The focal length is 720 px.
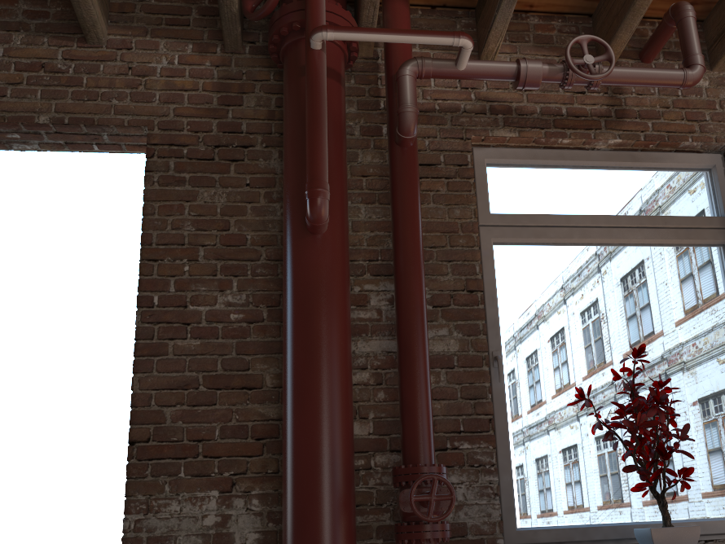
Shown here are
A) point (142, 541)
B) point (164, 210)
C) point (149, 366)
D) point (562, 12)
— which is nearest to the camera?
point (142, 541)

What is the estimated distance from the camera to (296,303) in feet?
8.70

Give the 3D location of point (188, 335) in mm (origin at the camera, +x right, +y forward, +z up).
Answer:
(-685, 2875, -255)

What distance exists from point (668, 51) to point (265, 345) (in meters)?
2.44

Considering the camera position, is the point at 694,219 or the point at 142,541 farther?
the point at 694,219

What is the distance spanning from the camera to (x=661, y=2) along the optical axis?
11.5 feet

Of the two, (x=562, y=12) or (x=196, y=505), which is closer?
(x=196, y=505)

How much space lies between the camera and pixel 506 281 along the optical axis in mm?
3161

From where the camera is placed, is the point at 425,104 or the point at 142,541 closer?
the point at 142,541

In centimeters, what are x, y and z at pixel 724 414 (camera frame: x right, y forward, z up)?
(158, 301, -62)

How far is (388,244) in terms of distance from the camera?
308 centimetres

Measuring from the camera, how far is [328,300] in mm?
2645

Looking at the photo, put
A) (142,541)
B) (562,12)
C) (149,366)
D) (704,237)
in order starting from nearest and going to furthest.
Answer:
(142,541) → (149,366) → (704,237) → (562,12)

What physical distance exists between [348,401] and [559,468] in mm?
984

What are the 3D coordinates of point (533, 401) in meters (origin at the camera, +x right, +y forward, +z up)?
(0.73, 2.97, -0.55)

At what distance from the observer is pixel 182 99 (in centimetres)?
325

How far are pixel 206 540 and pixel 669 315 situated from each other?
7.15 feet

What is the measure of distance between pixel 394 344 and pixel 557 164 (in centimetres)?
122

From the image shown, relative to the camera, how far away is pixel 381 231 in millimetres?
3099

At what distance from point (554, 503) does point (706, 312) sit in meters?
1.15

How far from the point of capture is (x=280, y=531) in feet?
8.63

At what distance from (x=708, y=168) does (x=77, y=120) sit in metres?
2.90

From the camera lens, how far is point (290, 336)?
2626 mm
